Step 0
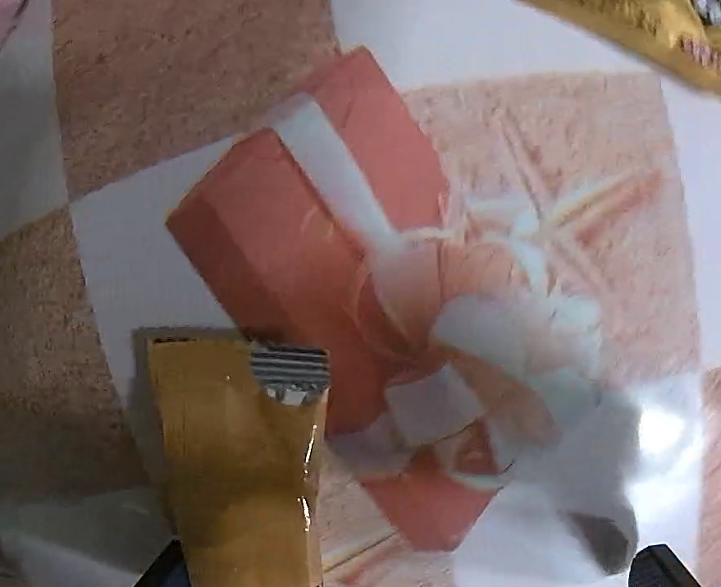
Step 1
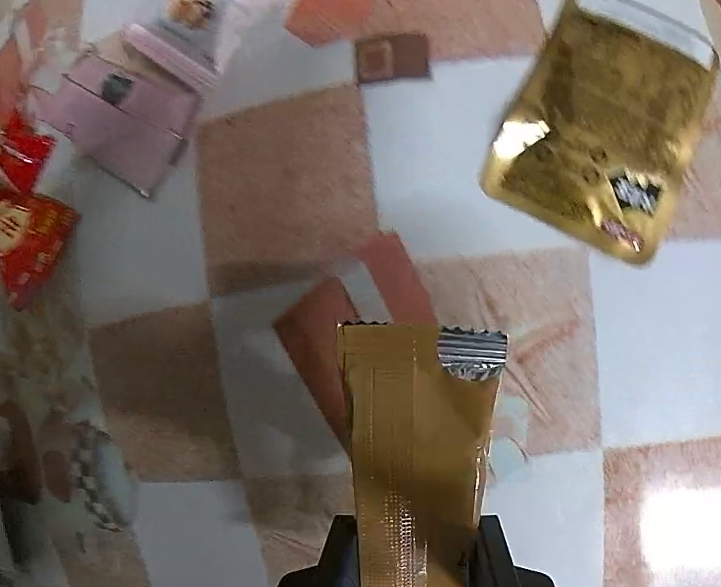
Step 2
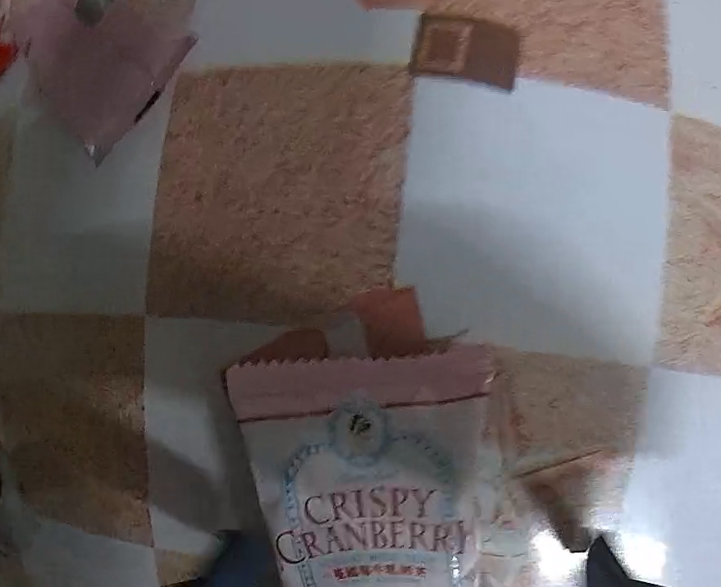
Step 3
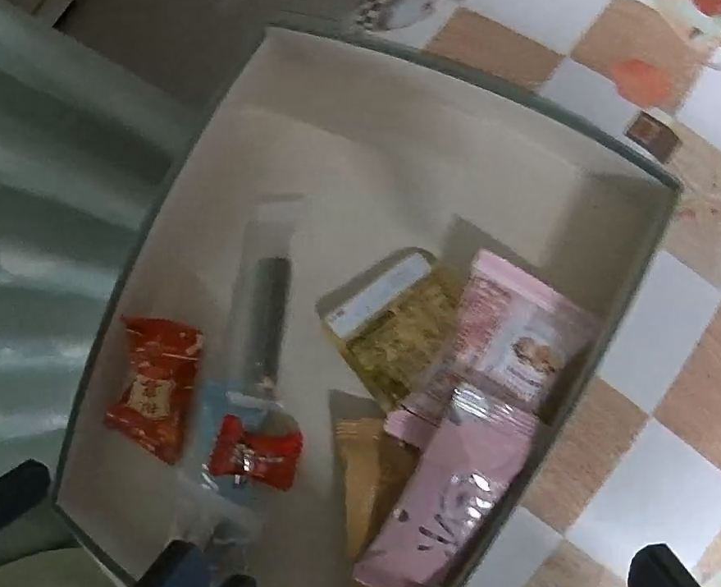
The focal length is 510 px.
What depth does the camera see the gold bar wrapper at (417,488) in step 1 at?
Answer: 100 mm.
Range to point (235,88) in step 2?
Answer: 143 mm.
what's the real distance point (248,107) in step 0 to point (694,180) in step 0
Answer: 109 mm.
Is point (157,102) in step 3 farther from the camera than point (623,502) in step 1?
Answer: Yes.
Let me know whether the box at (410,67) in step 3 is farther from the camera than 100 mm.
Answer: Yes.
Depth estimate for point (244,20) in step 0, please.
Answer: 115 mm.
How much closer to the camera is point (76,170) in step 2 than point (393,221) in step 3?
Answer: 81 mm.
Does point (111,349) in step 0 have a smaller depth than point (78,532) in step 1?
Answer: Yes.
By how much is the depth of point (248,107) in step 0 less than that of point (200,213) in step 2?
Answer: 26 mm.
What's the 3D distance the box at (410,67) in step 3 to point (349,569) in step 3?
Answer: 240 mm.
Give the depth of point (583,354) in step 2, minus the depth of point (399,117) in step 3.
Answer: -129 mm.
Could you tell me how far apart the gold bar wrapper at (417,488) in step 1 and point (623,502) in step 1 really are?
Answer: 117 mm.
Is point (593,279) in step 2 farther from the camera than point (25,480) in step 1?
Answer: No.
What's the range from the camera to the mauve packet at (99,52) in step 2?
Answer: 155 mm.
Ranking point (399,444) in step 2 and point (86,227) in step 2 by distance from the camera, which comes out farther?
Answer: Point (86,227) in step 2.
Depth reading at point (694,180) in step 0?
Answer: 104 mm.
